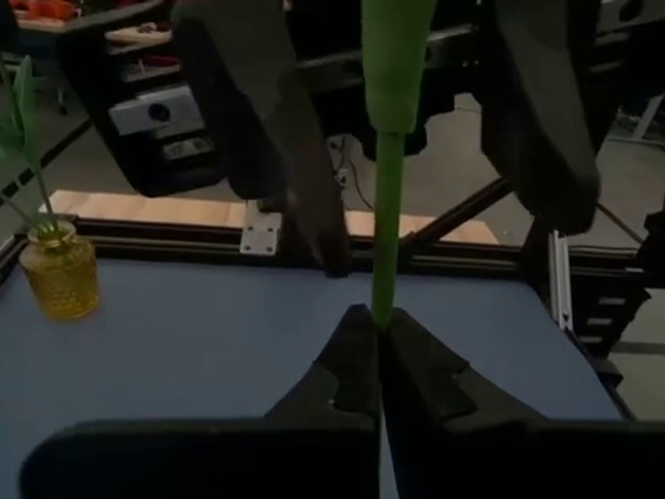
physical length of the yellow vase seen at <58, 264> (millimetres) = 101
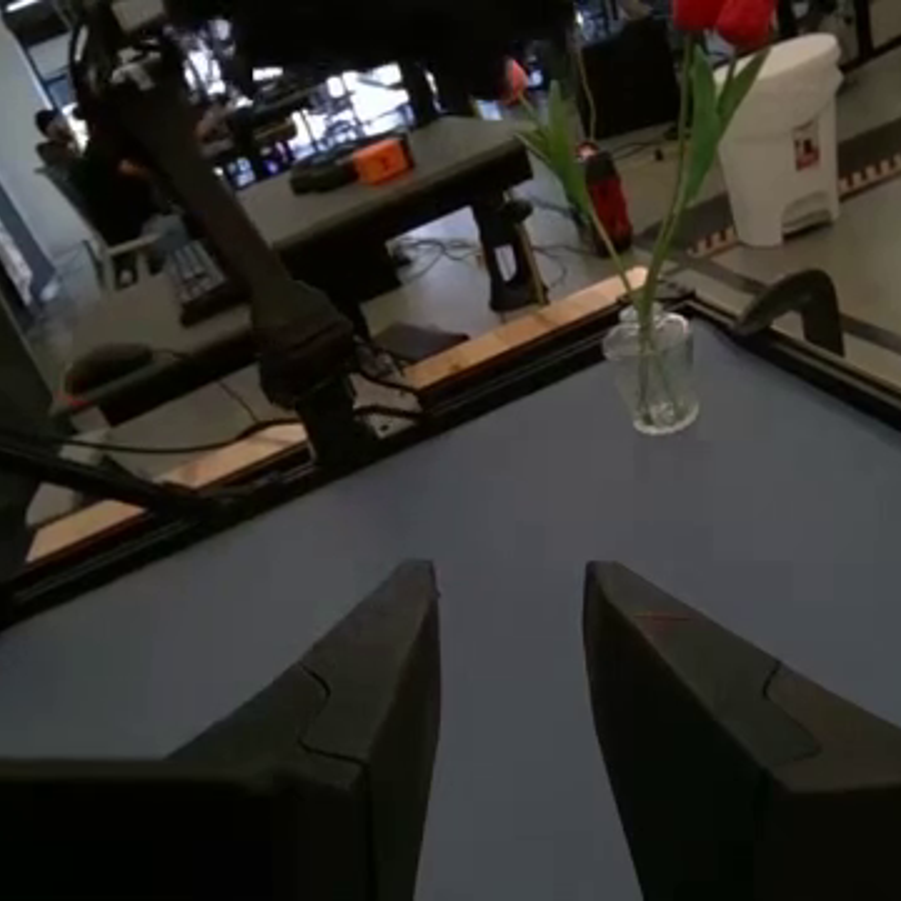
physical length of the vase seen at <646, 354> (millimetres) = 89
